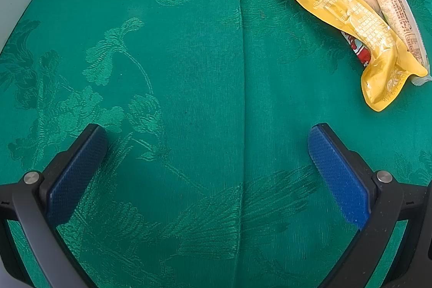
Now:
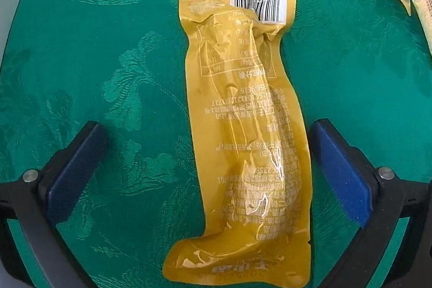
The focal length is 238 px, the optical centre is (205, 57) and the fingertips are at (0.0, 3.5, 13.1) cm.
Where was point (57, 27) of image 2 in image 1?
[66, 7]
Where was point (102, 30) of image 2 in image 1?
[98, 13]
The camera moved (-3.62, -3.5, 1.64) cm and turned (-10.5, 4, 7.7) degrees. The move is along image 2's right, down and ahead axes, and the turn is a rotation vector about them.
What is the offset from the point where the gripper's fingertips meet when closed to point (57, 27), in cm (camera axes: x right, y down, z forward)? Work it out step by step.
In image 1: (66, 7)
Lens distortion: noticeable, but triangulation still works here
Corrected for the turn = (66, 7) rotated by (10.5, -4, -7.7) degrees = (25, -22)
Parallax in y = -22 - 27 = -49 px
Pixels from centre = -22 - 57 = -79 px
Depth = (focal length * move down - pixels from centre * move ahead) / parallax = (238 * (-3.5) - (-79) * 1.64) / (-49) = (-833 - (-129.56)) / (-49) = -703.44 / (-49) = 14.4 cm
Right of the camera ~ -10.5 cm
Down from the camera ~ -2.1 cm
From the fingertips = (right, down, depth) - fingertips = (-10.5, -2.1, 14.4) - (0.0, 3.5, 13.1) = (-10.5, -5.6, 1.3) cm
Is that point where the fingertips would close? no
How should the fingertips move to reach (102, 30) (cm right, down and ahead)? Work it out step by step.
In image 1: (98, 13)
Lens distortion: noticeable, but triangulation still works here
Corrected for the turn = (98, 13) rotated by (10.5, -4, -7.7) degrees = (63, -19)
Parallax in y = -19 - 30 = -49 px
Pixels from centre = -19 - 57 = -76 px
Depth = (focal length * move down - pixels from centre * move ahead) / parallax = (238 * (-3.5) - (-76) * 1.64) / (-49) = (-833 - (-124.64)) / (-49) = -708.36 / (-49) = 14.5 cm
Right of the camera ~ -6.8 cm
Down from the camera ~ -1.8 cm
From the fingertips = (right, down, depth) - fingertips = (-6.8, -1.8, 14.5) - (0.0, 3.5, 13.1) = (-6.8, -5.3, 1.4) cm
Is that point where the fingertips would close? no
